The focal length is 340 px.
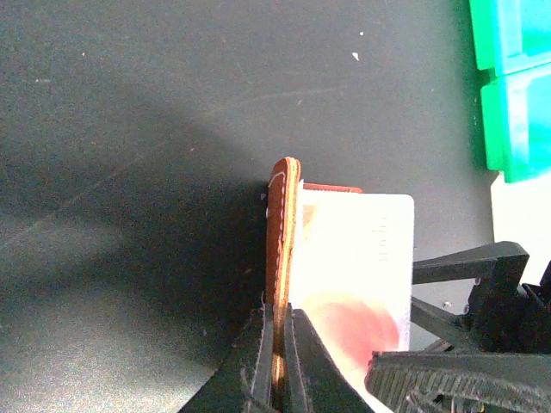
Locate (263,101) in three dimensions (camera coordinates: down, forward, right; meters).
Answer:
(-0.051, 0.161, -0.006)

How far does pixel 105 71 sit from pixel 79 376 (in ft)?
0.331

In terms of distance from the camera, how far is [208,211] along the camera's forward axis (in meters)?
0.142

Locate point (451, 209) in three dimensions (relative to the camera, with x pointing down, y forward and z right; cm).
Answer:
(0.0, 33.3, 17.4)

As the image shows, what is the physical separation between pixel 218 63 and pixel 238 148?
0.037 m

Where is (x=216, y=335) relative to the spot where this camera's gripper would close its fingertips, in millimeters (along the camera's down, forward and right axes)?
(21, 49, -26)

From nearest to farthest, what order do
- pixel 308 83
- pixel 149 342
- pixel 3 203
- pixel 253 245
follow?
1. pixel 3 203
2. pixel 149 342
3. pixel 253 245
4. pixel 308 83

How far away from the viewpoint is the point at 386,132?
0.243 meters

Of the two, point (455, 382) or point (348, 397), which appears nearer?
point (348, 397)

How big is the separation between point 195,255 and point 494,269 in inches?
5.79

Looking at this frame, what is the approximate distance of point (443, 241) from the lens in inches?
12.65

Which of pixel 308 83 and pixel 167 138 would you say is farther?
pixel 308 83

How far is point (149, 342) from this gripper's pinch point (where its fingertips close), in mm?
58

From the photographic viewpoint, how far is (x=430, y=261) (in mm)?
182

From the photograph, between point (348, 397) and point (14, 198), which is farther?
point (14, 198)

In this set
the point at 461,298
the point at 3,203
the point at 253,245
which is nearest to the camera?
the point at 3,203

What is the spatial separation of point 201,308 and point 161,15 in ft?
0.378

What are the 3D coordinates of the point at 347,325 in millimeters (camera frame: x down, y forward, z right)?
(59, 170, 36)

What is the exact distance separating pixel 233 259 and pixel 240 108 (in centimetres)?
6.8

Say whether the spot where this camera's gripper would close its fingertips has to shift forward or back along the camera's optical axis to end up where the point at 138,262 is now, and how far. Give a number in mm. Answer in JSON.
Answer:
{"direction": "forward", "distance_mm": 26}

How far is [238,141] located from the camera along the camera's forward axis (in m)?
0.151

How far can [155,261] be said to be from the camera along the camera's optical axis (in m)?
0.126

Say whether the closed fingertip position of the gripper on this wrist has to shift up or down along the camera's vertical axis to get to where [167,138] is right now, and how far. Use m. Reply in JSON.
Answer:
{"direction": "up", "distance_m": 0.060}

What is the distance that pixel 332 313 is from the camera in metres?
0.170

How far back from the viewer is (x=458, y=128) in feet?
1.120

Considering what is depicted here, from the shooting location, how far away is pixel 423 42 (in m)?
0.282

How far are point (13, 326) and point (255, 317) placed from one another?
7.3 cm
